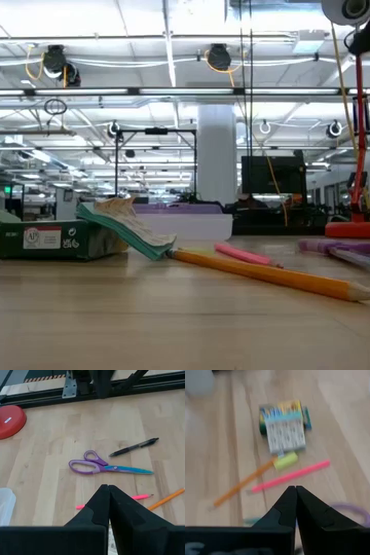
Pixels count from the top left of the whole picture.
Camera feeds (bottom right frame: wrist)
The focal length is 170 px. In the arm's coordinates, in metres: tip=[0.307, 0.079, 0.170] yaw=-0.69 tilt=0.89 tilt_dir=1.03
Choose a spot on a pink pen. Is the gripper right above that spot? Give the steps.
Pink pen: pixel (290, 478)
Where the gripper would land: (306, 532)
Gap right in the picture ≈ -0.021 m
Gap up in the picture ≈ 0.098 m
Picture right, in the arm's axes = (cos(yaw), sin(yaw)) = (cos(-0.69), sin(-0.69)) = (0.771, -0.637)
Picture up, in the arm's axes = (-sin(yaw), cos(yaw)) = (0.637, 0.771)
Move = gap right × picture right + gap up × picture up = -0.021 × (0.771, -0.637) + 0.098 × (0.637, 0.771) = (0.046, 0.089) m
Target = tip + move = (0.307, 0.079) + (0.046, 0.089) = (0.353, 0.168) m
Distance to move = √(0.046² + 0.089²) = 0.100 m
Lined up (within 0.02 m)? 0.100 ≥ 0.02, so no
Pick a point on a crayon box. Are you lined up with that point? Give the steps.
Crayon box: pixel (283, 423)
Where the gripper would land: (306, 532)
Gap right in the picture ≈ -0.030 m
Gap up in the picture ≈ 0.204 m
Picture right, in the arm's axes = (cos(yaw), sin(yaw)) = (cos(-0.69), sin(-0.69)) = (0.771, -0.637)
Picture up, in the arm's axes = (-sin(yaw), cos(yaw)) = (0.637, 0.771)
Move = gap right × picture right + gap up × picture up = -0.030 × (0.771, -0.637) + 0.204 × (0.637, 0.771) = (0.107, 0.176) m
Target = tip + move = (0.307, 0.079) + (0.107, 0.176) = (0.414, 0.255) m
Distance to move = √(0.107² + 0.176²) = 0.206 m
Lined up (within 0.02 m)? 0.206 ≥ 0.02, so no
